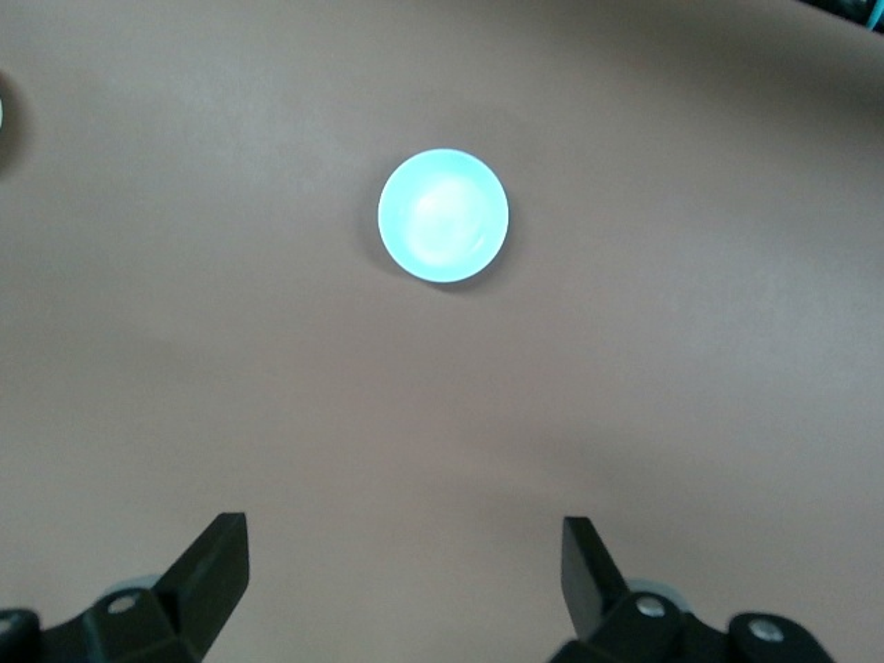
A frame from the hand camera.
Prompt: Distance, please: fingertips to the blue bowl at pixel (442, 216). Spell it out.
Response: Forty-one centimetres

